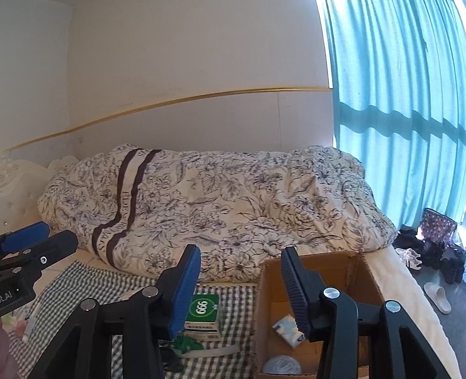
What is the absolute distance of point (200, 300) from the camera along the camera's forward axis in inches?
18.00

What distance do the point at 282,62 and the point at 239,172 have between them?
30.19 inches

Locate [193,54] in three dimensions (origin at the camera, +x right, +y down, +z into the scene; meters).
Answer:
(-0.254, -0.847, 1.164)

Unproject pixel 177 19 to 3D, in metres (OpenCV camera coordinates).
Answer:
(-0.380, -1.128, 1.082)

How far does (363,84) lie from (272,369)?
4.909 ft

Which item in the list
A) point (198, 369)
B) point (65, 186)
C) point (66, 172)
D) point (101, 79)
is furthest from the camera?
point (101, 79)

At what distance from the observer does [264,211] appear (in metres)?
0.739

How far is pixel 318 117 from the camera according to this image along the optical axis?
1168 mm

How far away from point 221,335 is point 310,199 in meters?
0.485

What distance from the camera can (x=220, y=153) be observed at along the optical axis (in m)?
0.978

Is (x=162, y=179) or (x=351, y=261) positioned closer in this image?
(x=351, y=261)

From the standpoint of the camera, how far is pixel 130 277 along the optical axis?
2.074 feet

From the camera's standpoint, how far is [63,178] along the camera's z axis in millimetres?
944

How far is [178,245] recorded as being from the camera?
67.1cm

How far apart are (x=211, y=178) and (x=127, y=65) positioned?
1143mm

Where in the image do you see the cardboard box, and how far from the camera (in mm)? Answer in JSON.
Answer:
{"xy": [347, 273], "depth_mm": 429}

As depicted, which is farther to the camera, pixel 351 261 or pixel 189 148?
pixel 189 148

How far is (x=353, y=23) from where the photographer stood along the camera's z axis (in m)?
0.934
